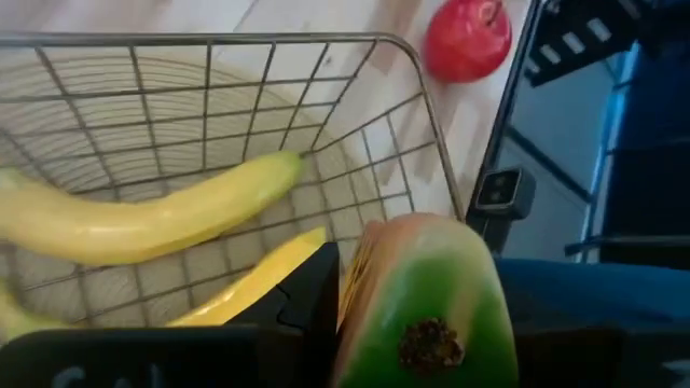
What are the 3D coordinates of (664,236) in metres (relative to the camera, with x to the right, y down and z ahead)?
(1.414, 0.173, 1.543)

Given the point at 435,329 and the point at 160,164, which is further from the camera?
the point at 160,164

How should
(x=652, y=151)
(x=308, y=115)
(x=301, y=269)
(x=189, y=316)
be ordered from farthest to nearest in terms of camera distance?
1. (x=652, y=151)
2. (x=308, y=115)
3. (x=189, y=316)
4. (x=301, y=269)

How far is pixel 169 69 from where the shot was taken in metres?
0.252

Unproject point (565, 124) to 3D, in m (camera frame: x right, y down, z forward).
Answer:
(1.195, -0.404, 1.905)

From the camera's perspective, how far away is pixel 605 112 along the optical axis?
6.939 feet

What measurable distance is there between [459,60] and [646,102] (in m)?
2.348

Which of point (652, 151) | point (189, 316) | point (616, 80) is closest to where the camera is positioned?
point (189, 316)

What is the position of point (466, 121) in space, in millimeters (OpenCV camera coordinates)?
(130, -84, 382)

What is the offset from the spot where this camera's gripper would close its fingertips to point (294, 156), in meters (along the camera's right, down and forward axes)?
(-0.048, -0.049, 0.142)

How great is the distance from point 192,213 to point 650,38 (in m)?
0.743

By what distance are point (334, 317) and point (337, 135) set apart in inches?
9.57

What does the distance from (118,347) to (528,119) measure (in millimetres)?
2010

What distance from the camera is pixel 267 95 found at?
0.284 m

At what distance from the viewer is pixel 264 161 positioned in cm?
23.7

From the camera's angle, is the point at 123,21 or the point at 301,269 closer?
the point at 301,269

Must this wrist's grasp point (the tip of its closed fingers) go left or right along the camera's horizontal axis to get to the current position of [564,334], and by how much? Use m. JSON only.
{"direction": "right", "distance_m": 0.018}

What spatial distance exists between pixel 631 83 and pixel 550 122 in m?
0.791

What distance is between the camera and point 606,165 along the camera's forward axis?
6.506ft

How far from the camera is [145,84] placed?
0.243m

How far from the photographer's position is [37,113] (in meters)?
0.214

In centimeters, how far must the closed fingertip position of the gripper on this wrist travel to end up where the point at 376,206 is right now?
20.9

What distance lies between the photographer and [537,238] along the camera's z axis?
1.691 metres

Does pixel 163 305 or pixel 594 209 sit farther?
pixel 594 209

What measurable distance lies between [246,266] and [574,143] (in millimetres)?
2157

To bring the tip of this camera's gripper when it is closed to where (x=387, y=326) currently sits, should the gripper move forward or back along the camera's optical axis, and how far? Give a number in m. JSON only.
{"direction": "back", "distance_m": 0.049}

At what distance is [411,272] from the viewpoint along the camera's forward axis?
0.061 m
